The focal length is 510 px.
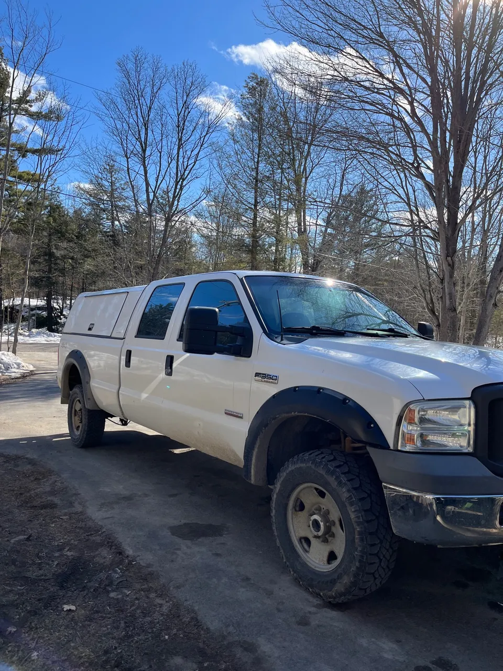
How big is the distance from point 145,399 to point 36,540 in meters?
1.59

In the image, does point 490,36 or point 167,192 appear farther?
point 167,192

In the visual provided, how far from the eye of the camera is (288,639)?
2594 millimetres

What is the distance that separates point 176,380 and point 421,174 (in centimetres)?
448

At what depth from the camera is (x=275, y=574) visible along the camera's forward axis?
332 cm

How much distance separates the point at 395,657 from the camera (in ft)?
8.10

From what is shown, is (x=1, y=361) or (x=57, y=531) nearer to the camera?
(x=57, y=531)

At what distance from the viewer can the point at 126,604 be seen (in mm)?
2879

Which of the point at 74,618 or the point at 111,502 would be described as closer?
the point at 74,618

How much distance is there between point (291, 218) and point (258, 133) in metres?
4.07

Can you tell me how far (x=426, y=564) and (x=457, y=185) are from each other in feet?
15.9

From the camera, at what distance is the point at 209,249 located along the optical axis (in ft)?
71.4

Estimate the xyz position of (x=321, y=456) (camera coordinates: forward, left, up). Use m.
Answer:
(2.98, -0.41, -0.71)

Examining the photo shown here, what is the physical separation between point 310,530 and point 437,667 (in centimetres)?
94

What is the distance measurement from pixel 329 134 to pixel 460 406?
17.1ft

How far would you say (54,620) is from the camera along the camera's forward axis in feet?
8.91

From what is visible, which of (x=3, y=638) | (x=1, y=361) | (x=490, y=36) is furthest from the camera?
(x=1, y=361)

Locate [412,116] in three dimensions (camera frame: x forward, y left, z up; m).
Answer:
(6.59, -2.09, 2.84)

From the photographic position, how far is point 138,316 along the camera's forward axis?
5.43 metres

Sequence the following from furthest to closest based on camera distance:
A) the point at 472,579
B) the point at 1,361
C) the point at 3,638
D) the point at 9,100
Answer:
the point at 1,361
the point at 9,100
the point at 472,579
the point at 3,638

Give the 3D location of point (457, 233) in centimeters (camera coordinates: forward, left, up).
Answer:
(666, -270, 134)

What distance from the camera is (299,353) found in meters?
3.25

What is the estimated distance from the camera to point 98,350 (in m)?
6.04
